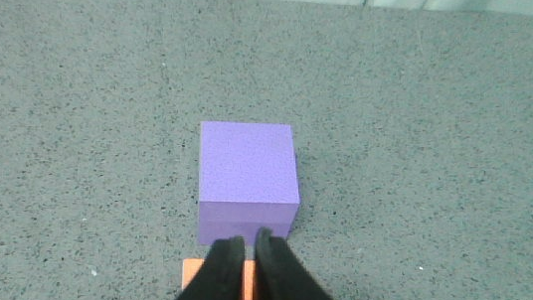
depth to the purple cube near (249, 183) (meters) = 0.293
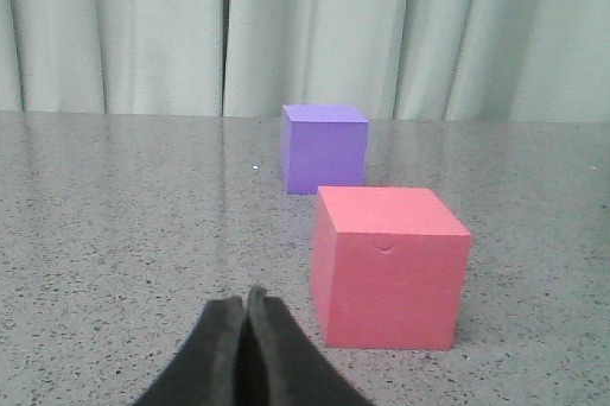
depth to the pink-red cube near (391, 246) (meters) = 0.253
